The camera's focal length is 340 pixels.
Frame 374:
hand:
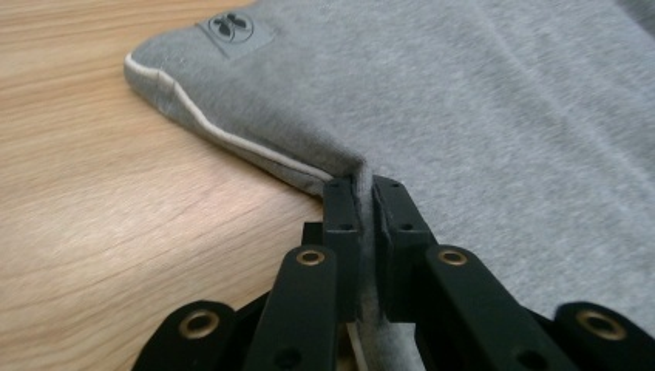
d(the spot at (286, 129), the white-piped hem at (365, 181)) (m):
0.03
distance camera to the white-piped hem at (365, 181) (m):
0.10
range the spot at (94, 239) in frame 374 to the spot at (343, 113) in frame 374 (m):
0.08
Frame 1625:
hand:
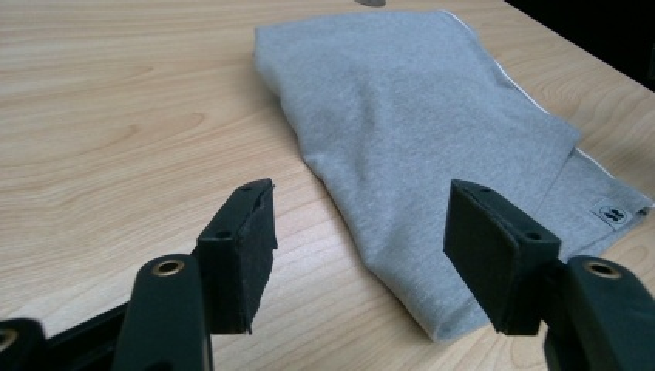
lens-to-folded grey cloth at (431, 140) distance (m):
0.24
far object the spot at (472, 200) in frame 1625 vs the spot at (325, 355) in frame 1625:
spot at (325, 355) in frame 1625
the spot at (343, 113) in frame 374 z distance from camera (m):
0.11
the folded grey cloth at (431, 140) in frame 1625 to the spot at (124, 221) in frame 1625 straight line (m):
0.20
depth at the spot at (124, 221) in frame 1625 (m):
0.17
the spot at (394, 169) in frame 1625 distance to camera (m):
0.22
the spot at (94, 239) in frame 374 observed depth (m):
0.10
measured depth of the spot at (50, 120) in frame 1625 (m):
0.20
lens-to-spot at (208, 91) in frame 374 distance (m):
0.10
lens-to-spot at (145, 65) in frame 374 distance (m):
0.10
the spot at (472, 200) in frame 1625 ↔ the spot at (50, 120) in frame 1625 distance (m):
0.24
